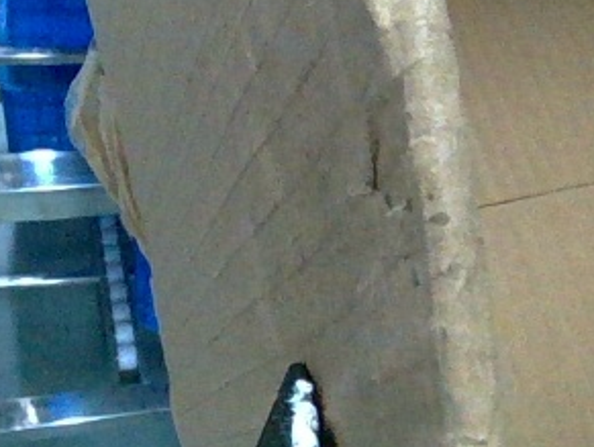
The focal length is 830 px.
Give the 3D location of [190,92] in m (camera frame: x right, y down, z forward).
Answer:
(-0.017, -0.020, 0.128)

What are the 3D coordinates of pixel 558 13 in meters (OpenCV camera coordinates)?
(0.101, -0.082, 0.322)

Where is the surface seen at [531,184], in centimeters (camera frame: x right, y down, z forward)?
(8.2, -1.4, 29.0)

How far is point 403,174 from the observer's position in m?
0.068

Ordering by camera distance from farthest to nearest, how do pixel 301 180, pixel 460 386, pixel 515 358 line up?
1. pixel 515 358
2. pixel 301 180
3. pixel 460 386

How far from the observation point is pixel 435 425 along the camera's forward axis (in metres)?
0.066

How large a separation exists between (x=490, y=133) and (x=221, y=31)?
20.0 cm

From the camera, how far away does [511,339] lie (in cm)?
26.8

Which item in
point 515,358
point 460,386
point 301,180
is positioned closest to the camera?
point 460,386

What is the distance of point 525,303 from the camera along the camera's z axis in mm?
273

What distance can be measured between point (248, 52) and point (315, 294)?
0.102ft

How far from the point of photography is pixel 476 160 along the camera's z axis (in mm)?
286

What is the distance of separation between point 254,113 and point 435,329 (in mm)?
46

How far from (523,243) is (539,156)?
0.117 ft

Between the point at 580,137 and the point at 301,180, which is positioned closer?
the point at 301,180

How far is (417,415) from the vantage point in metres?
0.069

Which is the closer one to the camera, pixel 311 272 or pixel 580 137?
pixel 311 272

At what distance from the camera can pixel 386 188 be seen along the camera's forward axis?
0.232ft

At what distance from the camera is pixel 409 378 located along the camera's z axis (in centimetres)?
6.9

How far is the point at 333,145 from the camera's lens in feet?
0.266

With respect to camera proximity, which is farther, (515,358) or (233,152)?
(515,358)

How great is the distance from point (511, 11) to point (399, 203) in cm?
26.8
